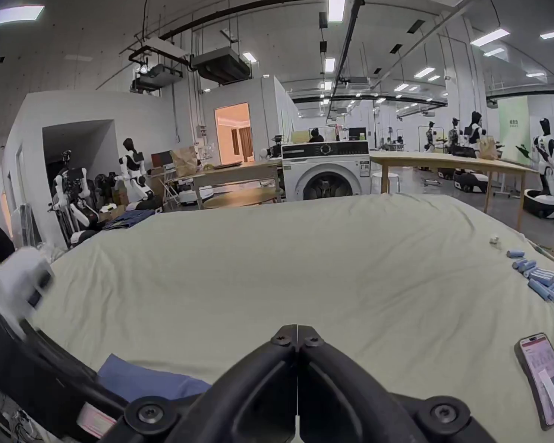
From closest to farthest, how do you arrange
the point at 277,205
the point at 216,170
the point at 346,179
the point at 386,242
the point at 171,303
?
the point at 171,303 < the point at 386,242 < the point at 277,205 < the point at 346,179 < the point at 216,170

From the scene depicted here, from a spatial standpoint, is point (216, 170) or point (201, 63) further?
point (201, 63)

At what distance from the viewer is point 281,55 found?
6.66 m

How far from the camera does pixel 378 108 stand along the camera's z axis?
644.0cm

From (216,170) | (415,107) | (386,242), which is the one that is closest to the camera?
(386,242)

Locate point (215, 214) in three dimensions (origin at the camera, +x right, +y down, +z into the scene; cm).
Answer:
(-29.8, -3.8, 100.0)

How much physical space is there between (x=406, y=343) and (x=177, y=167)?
1.80 m

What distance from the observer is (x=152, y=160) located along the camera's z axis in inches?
184.58

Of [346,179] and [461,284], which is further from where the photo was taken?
[346,179]

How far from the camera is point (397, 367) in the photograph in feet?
0.63

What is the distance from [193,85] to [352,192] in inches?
249.31

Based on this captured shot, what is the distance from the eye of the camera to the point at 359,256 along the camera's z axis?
456 millimetres

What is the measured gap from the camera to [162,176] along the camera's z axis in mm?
4419

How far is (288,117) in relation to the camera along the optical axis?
720.3cm

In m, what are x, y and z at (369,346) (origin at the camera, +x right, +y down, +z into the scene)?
(0.123, 0.170, 0.235)

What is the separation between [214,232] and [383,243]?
54.9 centimetres

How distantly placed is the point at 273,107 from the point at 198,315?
6.43 meters

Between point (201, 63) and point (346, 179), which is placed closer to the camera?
point (346, 179)

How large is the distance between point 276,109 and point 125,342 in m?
6.52

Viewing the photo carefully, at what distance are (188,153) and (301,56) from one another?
779.0cm

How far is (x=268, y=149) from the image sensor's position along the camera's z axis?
110.30 inches

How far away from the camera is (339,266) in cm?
43.0

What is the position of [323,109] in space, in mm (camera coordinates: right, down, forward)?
(1660, -4204, 7118)
